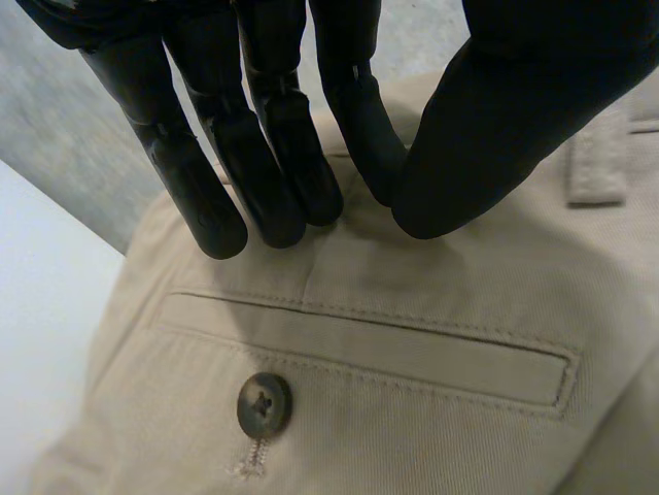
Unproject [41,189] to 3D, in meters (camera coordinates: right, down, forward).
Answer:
(-0.321, -0.069, 0.445)

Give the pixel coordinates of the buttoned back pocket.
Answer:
(413, 356)

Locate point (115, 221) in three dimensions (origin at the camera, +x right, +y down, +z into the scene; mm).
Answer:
(-252, -35, 471)

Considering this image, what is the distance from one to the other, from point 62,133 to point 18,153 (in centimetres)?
4.9

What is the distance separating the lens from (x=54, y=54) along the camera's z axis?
42.7cm

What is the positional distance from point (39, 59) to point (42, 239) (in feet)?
0.650

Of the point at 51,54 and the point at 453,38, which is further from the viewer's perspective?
the point at 453,38

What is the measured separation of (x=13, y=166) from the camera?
1.424 ft

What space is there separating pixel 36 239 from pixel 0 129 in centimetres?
14.5

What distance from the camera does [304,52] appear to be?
497 millimetres

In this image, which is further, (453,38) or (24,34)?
(453,38)

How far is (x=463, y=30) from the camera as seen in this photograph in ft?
1.822

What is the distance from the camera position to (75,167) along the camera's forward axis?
0.450m

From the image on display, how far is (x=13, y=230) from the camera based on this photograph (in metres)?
0.368

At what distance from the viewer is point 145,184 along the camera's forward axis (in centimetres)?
47.4

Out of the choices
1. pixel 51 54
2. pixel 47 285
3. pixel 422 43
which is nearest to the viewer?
pixel 47 285

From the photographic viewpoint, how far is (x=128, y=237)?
18.81 inches
